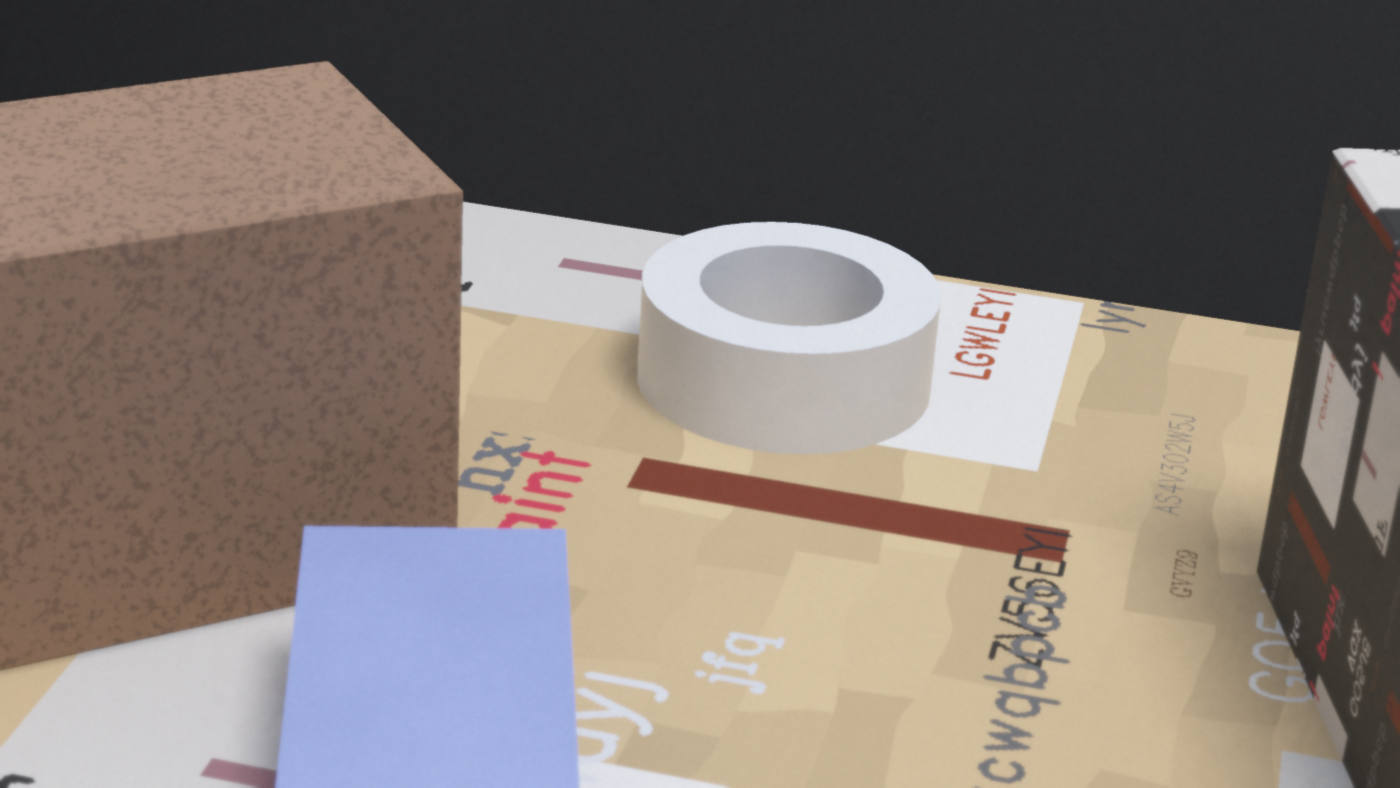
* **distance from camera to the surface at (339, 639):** 35.1cm
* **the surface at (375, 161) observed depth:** 38.6cm
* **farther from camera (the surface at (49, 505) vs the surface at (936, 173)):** the surface at (936, 173)
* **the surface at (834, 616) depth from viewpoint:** 40.6cm
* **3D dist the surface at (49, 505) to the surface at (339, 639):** 5.1cm
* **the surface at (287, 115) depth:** 40.0cm
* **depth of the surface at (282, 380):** 38.1cm
